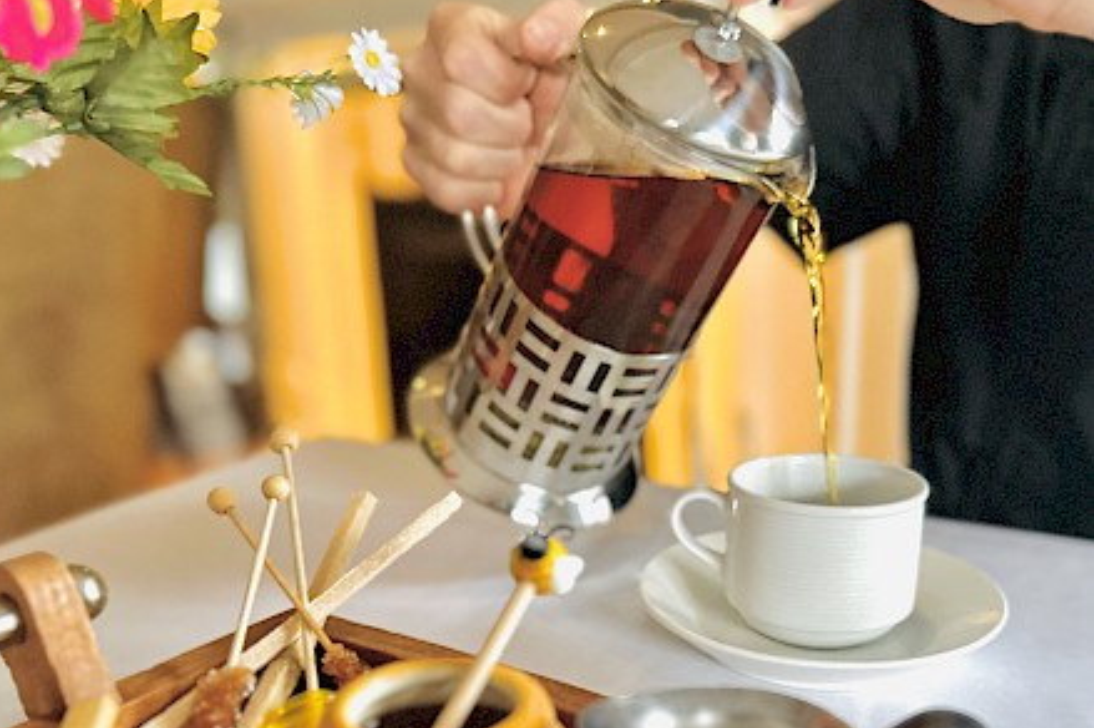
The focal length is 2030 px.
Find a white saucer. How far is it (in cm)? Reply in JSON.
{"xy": [903, 649], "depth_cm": 76.7}
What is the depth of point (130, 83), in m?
0.68
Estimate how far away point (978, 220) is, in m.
1.09
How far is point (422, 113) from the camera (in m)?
0.93
